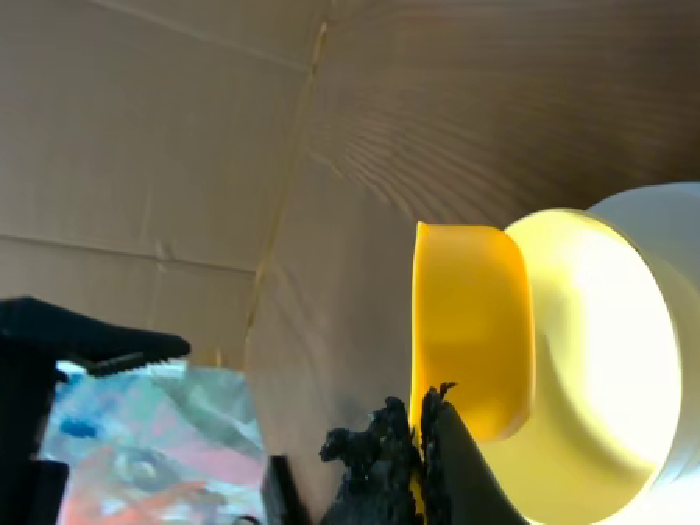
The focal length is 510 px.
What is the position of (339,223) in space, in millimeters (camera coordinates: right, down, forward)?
(-12, -50, 650)

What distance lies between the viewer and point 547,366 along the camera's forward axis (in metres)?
0.236

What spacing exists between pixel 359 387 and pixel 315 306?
18.4 cm

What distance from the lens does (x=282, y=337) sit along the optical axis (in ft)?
2.613

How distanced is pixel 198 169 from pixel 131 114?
0.128 meters

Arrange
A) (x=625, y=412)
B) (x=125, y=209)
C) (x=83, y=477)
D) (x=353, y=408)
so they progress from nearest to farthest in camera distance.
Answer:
(x=625, y=412) < (x=353, y=408) < (x=125, y=209) < (x=83, y=477)

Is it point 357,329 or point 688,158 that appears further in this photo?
point 357,329

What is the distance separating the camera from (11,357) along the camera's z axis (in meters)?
0.253

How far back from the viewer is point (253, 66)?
2.823 ft

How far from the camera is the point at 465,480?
0.064m

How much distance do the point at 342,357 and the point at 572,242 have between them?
1.332 ft

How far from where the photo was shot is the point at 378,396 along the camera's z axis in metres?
0.481

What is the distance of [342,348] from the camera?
1.903ft

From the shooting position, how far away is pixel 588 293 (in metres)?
0.217

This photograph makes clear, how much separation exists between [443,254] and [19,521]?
0.250 metres

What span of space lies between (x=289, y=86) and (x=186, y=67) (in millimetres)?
164

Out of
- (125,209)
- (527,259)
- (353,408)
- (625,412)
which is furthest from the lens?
(125,209)

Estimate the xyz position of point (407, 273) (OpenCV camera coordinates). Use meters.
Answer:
(0.054, 0.010, 0.462)

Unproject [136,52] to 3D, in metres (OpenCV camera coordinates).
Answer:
(-0.325, -0.323, 0.809)

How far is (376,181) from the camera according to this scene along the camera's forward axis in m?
0.565

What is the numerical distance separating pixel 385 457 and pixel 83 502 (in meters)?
1.173

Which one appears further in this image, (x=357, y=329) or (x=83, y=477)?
(x=83, y=477)

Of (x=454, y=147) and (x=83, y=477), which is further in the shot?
(x=83, y=477)
